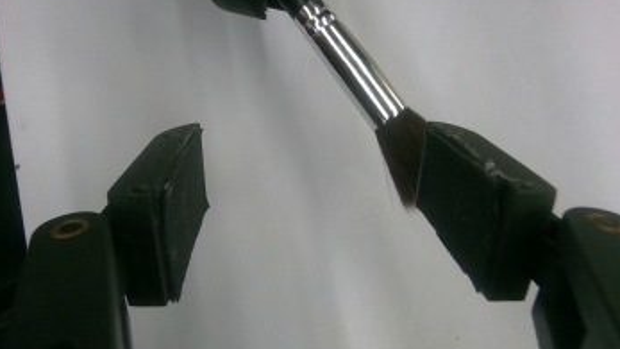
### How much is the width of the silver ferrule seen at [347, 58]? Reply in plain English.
0.4 inches wide.

